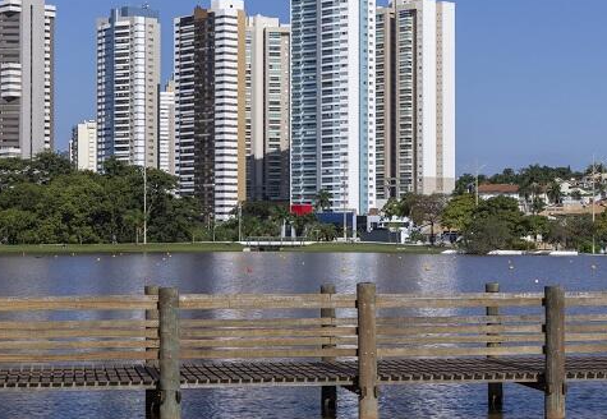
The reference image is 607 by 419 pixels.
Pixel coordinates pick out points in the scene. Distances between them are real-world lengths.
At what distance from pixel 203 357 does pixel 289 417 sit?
3224mm

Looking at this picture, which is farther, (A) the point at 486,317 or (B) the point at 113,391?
(B) the point at 113,391

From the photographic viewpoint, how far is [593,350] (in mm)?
24051

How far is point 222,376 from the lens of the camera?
2192cm

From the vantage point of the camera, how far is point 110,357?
2215 centimetres

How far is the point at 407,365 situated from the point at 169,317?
16.4 feet

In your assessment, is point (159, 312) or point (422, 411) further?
point (422, 411)

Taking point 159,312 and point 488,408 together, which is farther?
point 488,408

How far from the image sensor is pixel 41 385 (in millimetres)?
21049

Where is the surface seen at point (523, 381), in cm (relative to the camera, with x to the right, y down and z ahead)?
(403, 316, 2331)

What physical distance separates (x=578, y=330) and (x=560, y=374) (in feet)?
5.68

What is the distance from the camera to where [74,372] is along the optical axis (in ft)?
74.1

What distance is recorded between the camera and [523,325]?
29021 millimetres

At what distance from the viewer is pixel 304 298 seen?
22.5m

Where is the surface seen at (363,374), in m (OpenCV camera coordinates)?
(1.05, 2.91, 22.17)

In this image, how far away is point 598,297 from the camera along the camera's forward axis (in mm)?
23954

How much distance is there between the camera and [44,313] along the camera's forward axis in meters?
49.5

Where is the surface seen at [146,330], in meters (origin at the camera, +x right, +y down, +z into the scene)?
(-2.87, 2.21, 22.87)

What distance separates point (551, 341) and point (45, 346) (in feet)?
29.8

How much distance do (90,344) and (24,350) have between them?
167 cm

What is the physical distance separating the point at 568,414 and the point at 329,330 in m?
5.83
